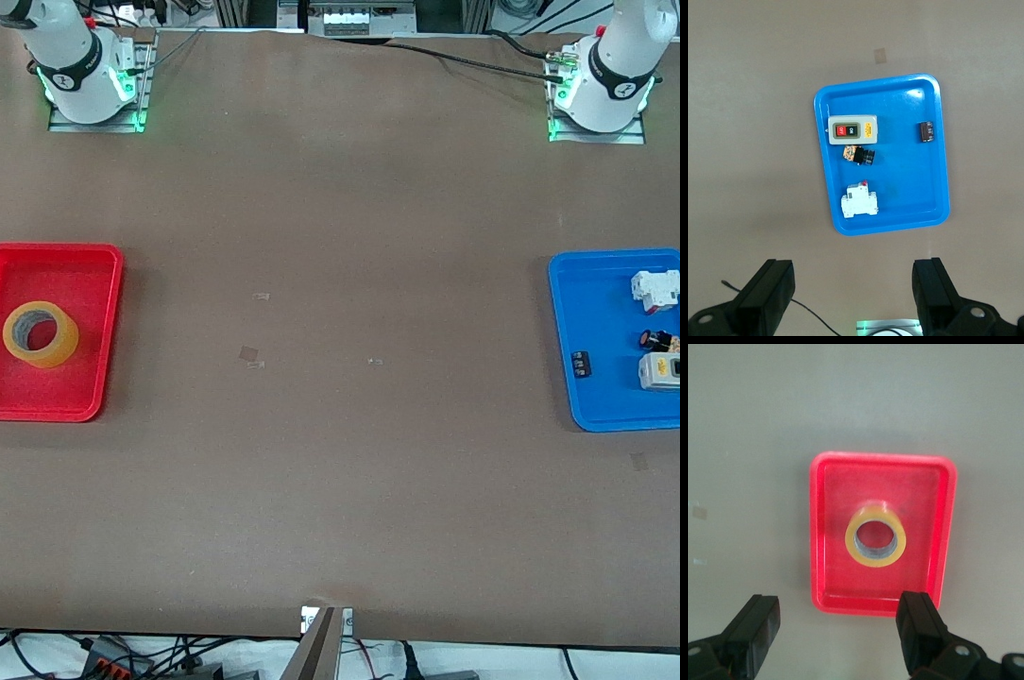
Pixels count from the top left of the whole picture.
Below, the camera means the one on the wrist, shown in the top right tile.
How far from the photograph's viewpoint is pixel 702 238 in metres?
0.671

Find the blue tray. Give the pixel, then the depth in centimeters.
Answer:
[942,175], 58.6 centimeters

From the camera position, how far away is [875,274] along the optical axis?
66.6cm

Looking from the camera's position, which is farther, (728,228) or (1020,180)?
(728,228)

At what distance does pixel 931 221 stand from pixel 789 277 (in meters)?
0.472

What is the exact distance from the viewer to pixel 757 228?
0.659 m

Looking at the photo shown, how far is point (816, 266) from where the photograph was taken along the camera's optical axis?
2.198 feet

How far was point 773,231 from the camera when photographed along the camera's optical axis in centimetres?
65.9

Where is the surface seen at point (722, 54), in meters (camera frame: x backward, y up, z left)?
(-0.590, 0.240, 0.282)

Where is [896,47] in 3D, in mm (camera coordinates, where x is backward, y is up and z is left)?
(-567, 254, -85)

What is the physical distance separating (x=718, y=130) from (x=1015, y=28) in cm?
67.5

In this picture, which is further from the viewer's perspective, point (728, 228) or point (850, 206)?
point (728, 228)

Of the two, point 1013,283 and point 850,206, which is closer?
point 850,206

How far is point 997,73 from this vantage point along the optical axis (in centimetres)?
56.4

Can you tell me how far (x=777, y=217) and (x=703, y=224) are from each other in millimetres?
181

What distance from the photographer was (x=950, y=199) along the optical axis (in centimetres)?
62.1

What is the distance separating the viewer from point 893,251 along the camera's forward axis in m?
0.652

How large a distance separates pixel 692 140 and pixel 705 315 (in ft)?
1.943
